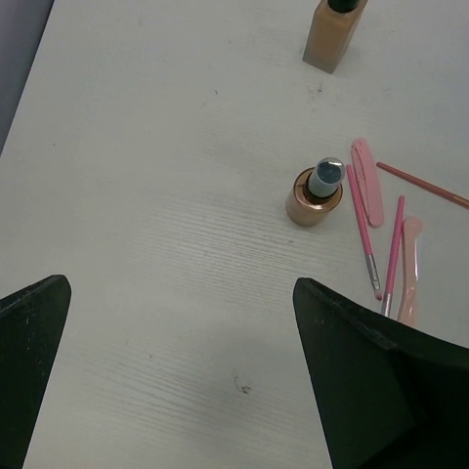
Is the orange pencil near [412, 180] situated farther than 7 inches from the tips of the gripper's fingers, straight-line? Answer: Yes.
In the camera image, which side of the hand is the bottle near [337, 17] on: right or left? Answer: Right.
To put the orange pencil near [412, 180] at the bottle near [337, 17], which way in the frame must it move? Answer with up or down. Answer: Up.
